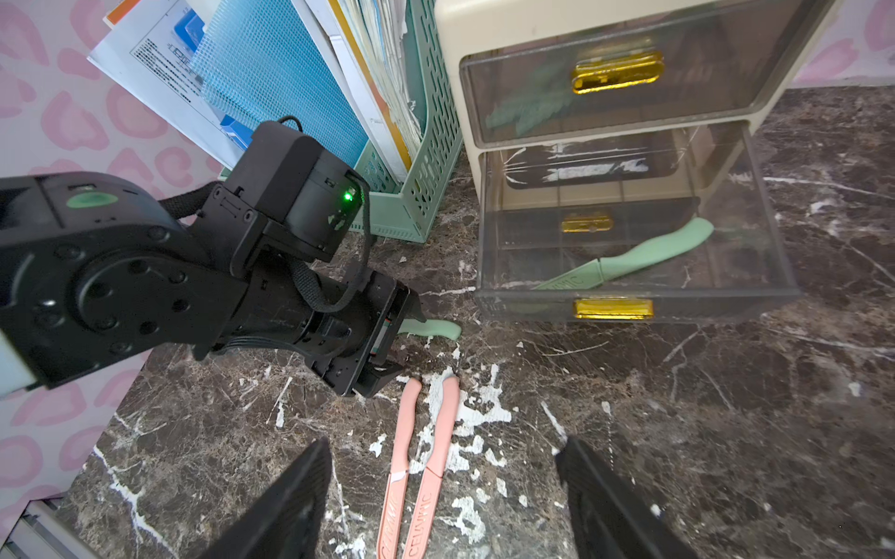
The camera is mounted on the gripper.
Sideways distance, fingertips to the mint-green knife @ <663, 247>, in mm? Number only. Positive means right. 175
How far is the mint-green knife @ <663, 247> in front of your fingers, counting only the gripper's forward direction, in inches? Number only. 6.9
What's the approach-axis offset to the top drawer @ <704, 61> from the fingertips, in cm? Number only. 15.7
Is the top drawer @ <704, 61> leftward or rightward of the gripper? right
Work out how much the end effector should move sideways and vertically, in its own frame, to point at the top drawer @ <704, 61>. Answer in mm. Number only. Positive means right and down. 151, -114
